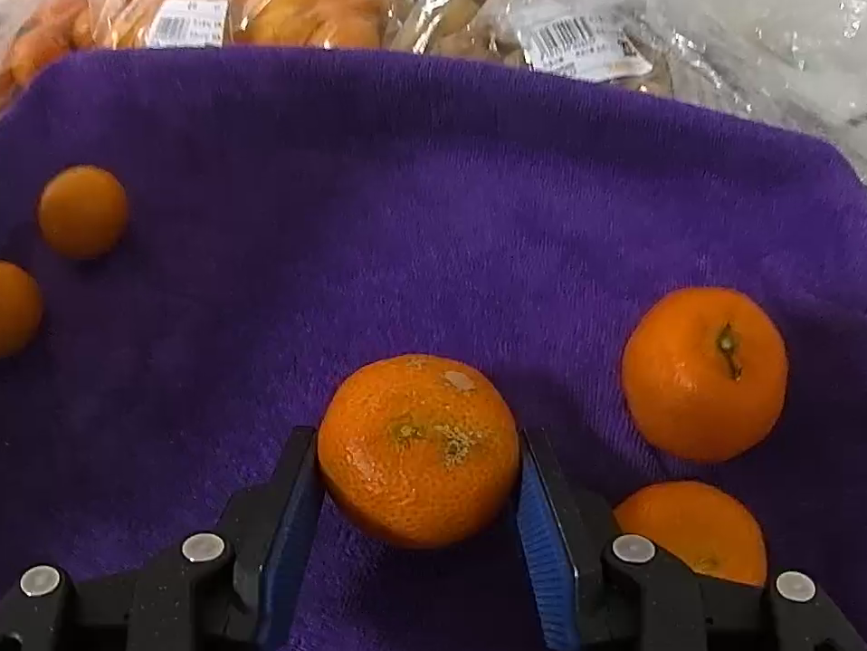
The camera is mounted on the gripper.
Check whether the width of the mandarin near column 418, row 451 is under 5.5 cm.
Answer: Yes.
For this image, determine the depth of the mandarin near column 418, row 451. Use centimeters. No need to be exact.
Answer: 10
